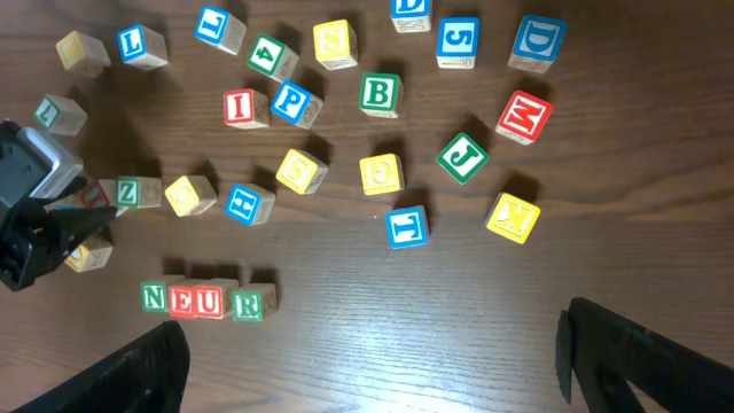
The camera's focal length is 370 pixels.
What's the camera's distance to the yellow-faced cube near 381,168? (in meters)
About 0.304 m.
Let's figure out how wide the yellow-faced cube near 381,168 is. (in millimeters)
Looks like 32 mm.
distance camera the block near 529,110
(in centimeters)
The block near 529,110 sits about 27.4 cm away.
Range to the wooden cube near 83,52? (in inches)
Depth: 14.8 in.
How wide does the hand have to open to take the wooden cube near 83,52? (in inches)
Best guess: 1.8 in.
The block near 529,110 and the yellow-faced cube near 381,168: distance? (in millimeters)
That's roughly 119 mm.
